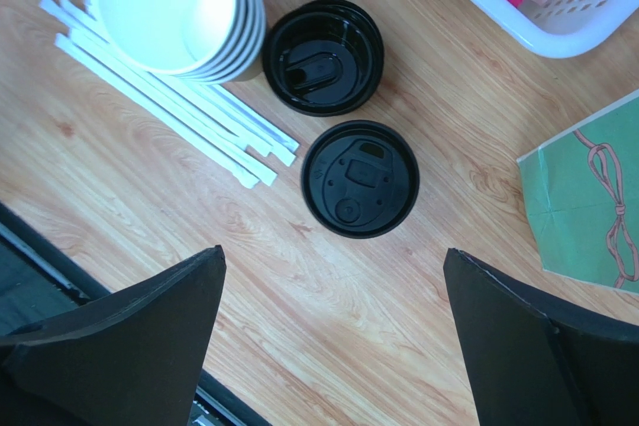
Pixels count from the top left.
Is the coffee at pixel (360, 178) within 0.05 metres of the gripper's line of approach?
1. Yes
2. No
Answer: 2.
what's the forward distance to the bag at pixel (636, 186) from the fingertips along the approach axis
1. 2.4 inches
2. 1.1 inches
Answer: 1.
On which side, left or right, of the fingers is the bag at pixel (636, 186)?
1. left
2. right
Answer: 2.
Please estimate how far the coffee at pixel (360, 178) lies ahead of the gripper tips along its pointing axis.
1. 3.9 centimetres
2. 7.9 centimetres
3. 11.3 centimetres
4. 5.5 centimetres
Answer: 3.
